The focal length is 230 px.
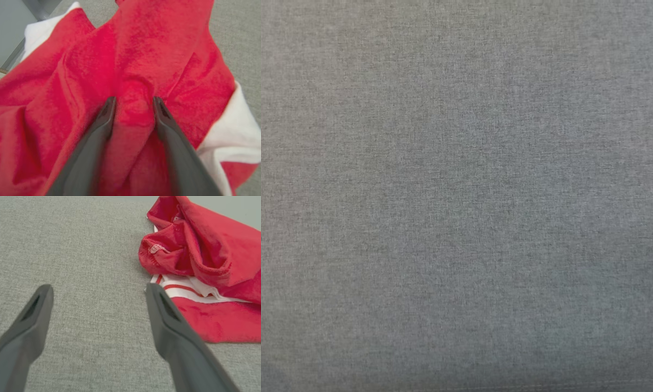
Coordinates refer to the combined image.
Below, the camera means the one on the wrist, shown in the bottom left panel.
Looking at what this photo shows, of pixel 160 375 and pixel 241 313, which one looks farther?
pixel 241 313

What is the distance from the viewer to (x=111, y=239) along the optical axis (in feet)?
0.812

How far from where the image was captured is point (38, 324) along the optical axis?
3.26 inches

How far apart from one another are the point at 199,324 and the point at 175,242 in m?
0.072

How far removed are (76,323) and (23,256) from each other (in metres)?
0.082

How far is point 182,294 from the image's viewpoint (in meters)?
0.189

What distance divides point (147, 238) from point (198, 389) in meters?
0.158

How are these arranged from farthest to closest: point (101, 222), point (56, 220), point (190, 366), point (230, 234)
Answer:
point (101, 222)
point (56, 220)
point (230, 234)
point (190, 366)

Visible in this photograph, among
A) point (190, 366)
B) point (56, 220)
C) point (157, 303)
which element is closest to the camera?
point (190, 366)

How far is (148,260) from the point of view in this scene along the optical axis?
209 millimetres

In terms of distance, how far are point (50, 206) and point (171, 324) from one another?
0.243m

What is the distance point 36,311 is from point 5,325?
0.078m

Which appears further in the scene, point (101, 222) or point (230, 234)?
point (101, 222)

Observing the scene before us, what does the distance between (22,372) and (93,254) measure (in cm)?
16.2

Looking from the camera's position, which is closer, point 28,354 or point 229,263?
point 28,354

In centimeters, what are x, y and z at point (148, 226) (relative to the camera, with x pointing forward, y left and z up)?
(29.4, -2.3, 8.5)

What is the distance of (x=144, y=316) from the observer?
0.618 ft

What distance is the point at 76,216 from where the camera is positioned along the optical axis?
0.264 m

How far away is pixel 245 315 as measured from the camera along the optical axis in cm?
20.8

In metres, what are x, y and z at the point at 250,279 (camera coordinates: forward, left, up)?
(0.202, -0.095, 0.012)

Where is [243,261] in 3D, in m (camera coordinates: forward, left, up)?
(0.188, -0.084, 0.025)

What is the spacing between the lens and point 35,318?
83 mm

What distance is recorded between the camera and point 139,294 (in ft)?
0.664
